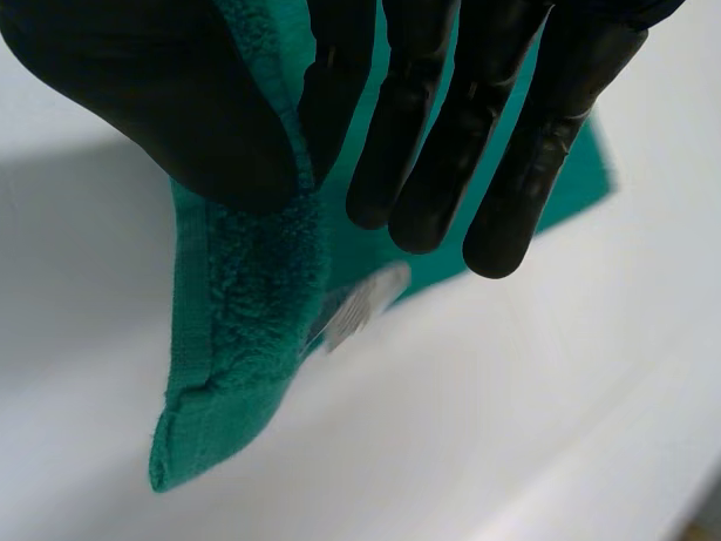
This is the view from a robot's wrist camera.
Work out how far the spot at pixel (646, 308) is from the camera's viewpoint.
0.43 meters
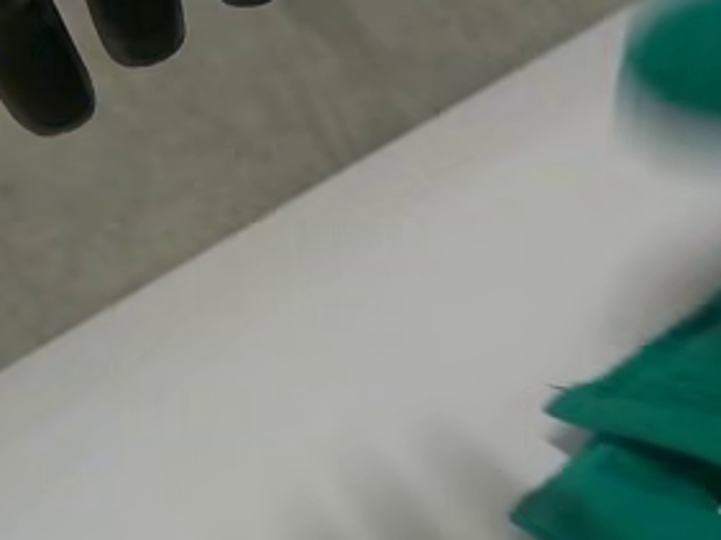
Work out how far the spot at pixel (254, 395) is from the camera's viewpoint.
0.45 meters
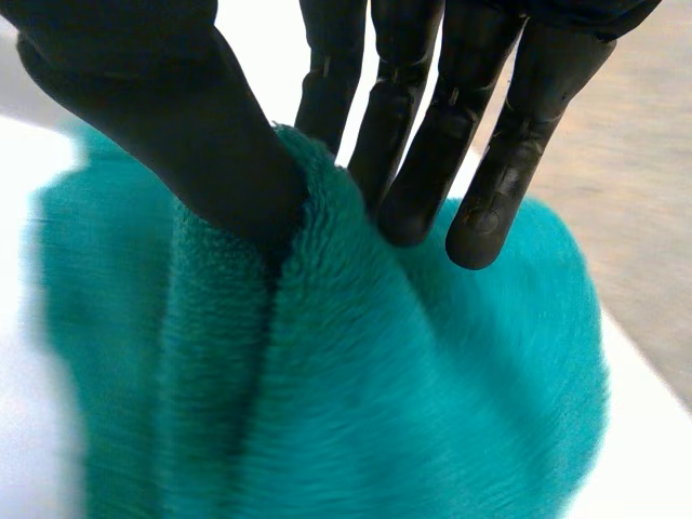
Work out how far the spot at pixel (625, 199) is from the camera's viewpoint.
0.61 meters
